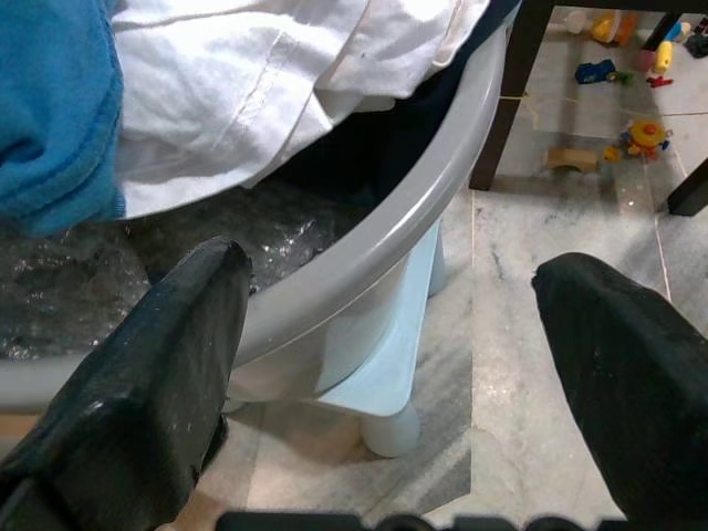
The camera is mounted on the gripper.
### Is the point at (214,362) more than 20 centimetres from where the picture was taken?
No.

### Using depth, how far is the point at (453,347) from the point at (634,445) (centimetres)? No need to be exact.
Around 63 centimetres.

### Answer this for the image: the point at (642,455) closer to the camera than the point at (133,115)?
Yes.

### Which is the more faraway one, the point at (634,445) or the point at (236,38)?
The point at (236,38).

### Which one is less deep in the scene, the point at (215,224) or the point at (453,347)?
The point at (215,224).

